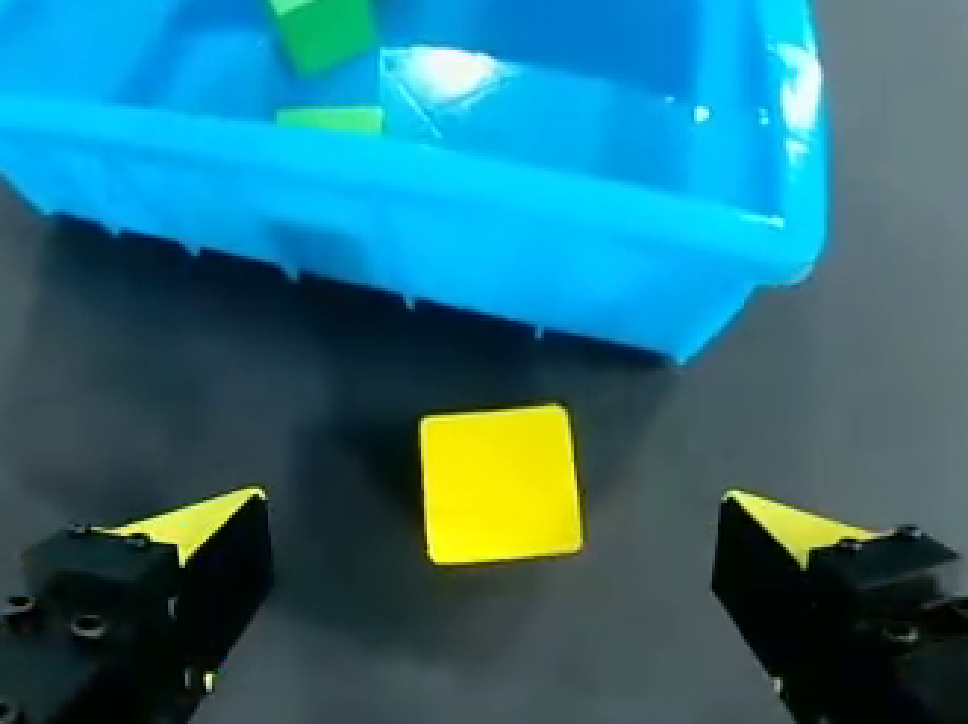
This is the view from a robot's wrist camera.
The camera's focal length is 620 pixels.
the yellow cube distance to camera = 0.12 m
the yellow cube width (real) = 0.03 m
